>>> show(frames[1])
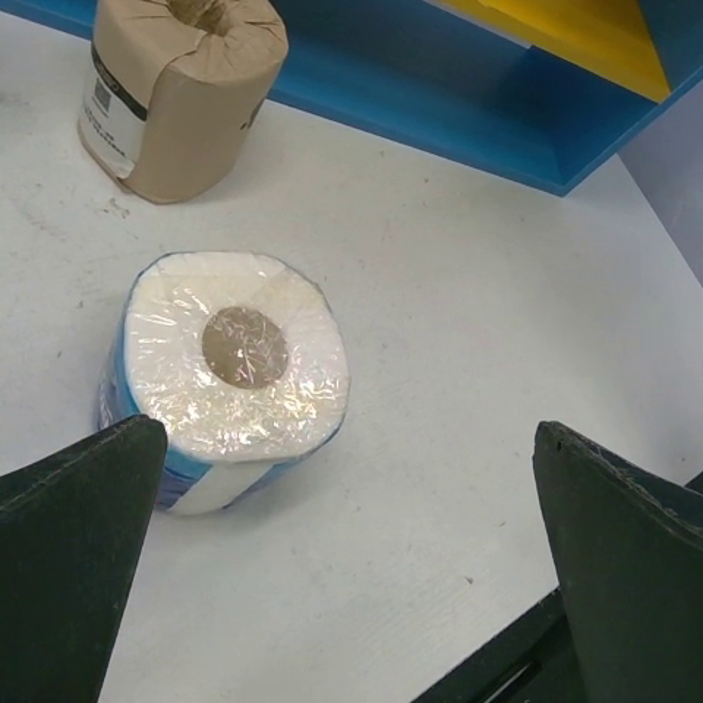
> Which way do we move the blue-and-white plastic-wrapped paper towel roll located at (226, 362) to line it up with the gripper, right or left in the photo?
right
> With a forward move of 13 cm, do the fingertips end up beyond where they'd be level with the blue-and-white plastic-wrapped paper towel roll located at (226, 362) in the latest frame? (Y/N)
Y
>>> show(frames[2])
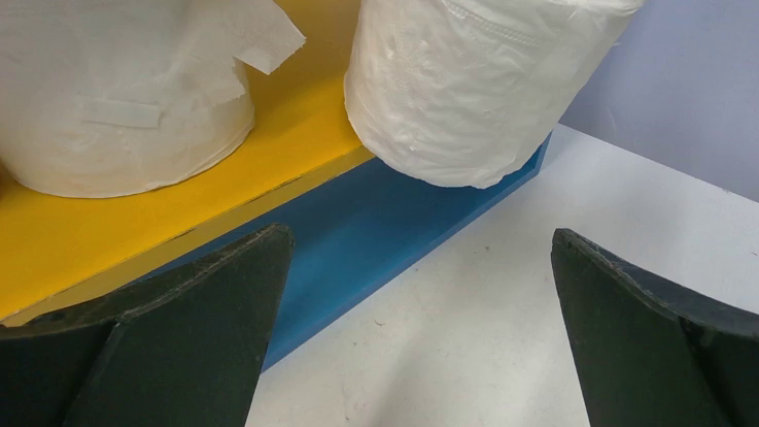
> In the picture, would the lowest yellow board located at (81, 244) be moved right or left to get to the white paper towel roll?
right
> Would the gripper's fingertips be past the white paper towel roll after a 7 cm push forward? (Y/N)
Y
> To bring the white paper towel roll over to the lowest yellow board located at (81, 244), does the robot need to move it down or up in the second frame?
down
